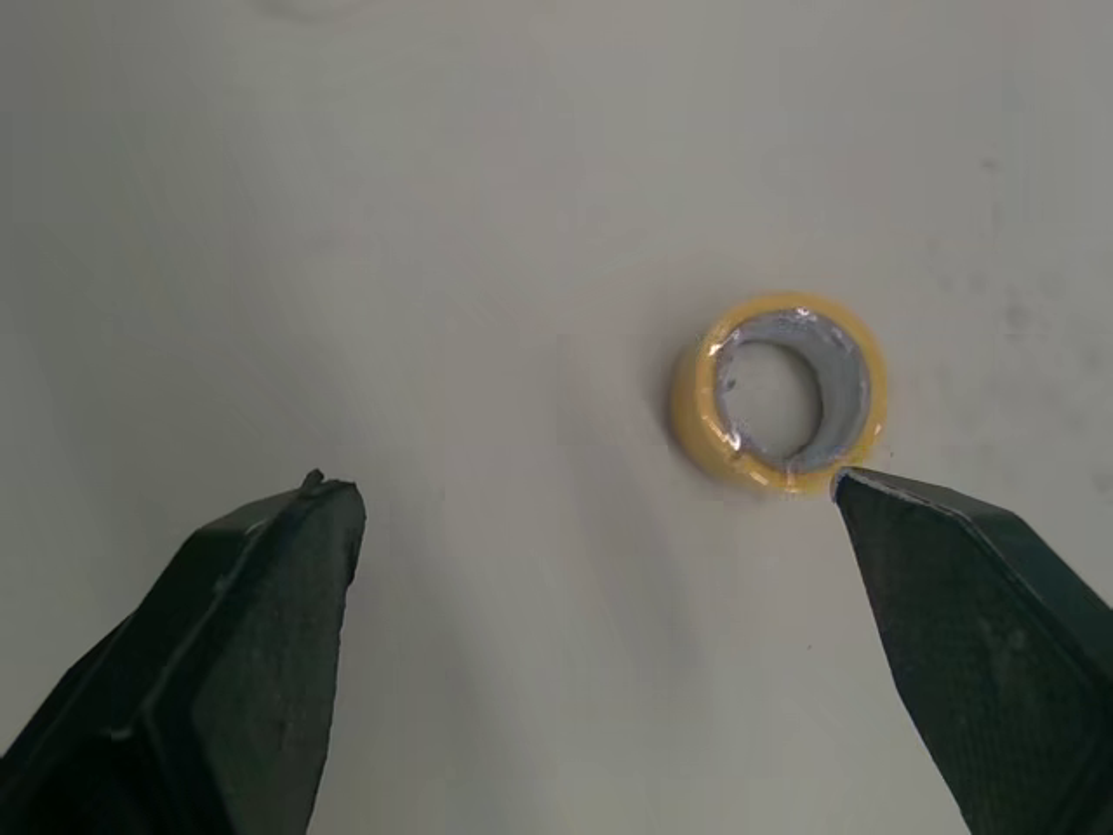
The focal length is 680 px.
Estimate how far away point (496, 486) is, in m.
0.147
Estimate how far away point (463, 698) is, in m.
0.132
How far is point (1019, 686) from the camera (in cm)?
6.2
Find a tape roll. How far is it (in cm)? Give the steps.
Location: (806, 322)
Endpoints: (761, 486), (800, 293)
Size in pixels = √((800 - 761)² + (486 - 293)²) = 197 px
Real size ≈ 4.1 cm
Distance from the camera = focal length × real size / size in pixels = 680 × 4.1 / 197 = 14.2 cm
